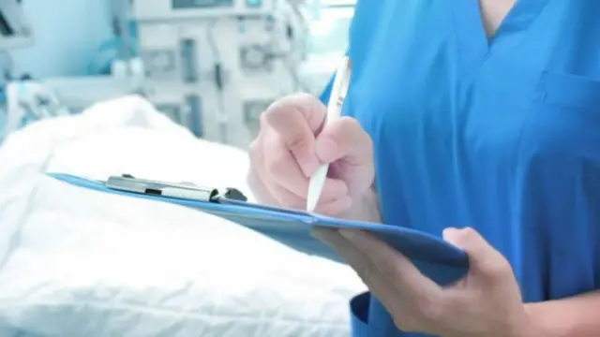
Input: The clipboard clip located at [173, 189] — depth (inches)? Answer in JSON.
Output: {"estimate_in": 36.8}
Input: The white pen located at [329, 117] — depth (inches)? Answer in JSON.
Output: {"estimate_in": 42.4}
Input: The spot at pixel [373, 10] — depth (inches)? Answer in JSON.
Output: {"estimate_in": 47.2}
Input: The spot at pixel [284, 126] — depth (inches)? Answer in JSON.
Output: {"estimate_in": 40.5}
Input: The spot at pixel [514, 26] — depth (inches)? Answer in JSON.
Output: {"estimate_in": 41.0}
